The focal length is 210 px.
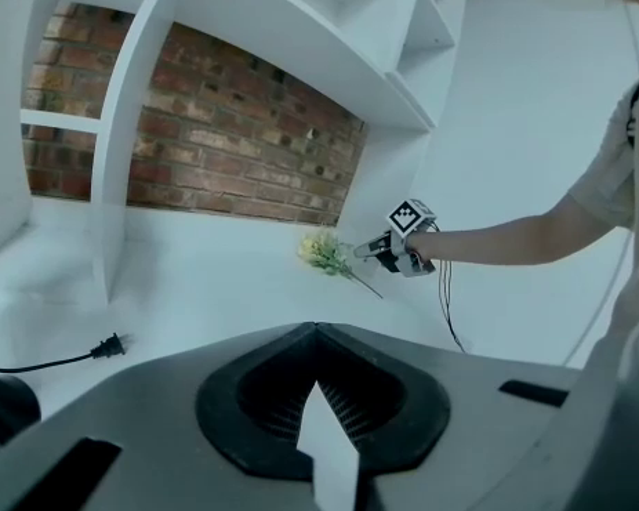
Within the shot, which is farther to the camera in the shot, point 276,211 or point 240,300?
point 276,211

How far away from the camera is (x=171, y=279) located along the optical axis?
348mm

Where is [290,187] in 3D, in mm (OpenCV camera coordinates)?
(-99, -234, 682)

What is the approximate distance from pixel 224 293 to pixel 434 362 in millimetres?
385

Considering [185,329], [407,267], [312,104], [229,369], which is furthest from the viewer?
[312,104]

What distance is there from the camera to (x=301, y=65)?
36.4cm

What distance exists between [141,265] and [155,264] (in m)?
0.03

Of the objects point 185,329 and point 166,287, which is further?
point 166,287

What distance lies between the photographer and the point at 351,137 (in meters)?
0.73

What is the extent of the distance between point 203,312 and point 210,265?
0.15 m

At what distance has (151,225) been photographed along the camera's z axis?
1.330 feet

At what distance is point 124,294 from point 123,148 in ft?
0.79

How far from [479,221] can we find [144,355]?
1033mm

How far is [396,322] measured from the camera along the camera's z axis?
50.4cm

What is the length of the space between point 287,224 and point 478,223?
744 mm

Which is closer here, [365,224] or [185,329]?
[185,329]

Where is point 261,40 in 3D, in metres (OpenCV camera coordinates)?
(-0.115, -0.435, 0.282)

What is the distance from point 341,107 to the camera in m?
0.64

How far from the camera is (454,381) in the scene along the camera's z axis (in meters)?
0.06

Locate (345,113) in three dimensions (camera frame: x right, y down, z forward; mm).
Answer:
(104, -519, 660)

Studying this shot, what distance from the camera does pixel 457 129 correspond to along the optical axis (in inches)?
28.46

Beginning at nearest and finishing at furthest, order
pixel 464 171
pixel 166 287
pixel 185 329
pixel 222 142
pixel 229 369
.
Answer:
pixel 229 369 < pixel 185 329 < pixel 166 287 < pixel 222 142 < pixel 464 171

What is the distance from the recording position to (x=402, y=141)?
23.84 inches
